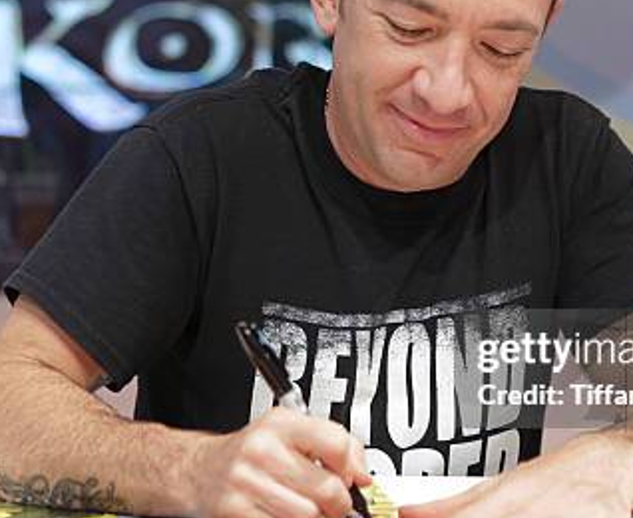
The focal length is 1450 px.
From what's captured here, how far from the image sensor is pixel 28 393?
4.58ft

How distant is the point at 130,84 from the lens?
3585mm

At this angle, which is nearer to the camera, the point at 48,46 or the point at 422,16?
the point at 422,16

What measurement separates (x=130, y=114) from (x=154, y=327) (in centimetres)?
213

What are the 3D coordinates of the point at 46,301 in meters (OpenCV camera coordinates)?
(-0.27, 0.04, 1.46)

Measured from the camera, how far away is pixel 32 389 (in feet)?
4.60

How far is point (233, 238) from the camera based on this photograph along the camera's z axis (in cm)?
158

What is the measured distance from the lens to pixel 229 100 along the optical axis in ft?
5.42

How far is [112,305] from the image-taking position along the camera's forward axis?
4.87ft

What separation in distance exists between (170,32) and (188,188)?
2.08m

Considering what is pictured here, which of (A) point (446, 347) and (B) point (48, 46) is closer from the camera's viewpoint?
(A) point (446, 347)

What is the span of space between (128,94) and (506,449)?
7.19ft

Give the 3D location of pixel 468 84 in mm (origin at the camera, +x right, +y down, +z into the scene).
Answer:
(151, -172, 1428)

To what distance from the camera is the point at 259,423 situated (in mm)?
1158

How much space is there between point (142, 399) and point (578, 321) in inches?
20.2

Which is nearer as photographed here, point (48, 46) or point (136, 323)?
point (136, 323)

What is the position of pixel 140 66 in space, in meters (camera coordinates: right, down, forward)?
(-0.44, -0.47, 3.58)

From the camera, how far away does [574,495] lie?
45.2 inches

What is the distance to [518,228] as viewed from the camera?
1.62 m

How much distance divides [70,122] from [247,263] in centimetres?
214

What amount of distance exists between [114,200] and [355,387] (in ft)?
1.05
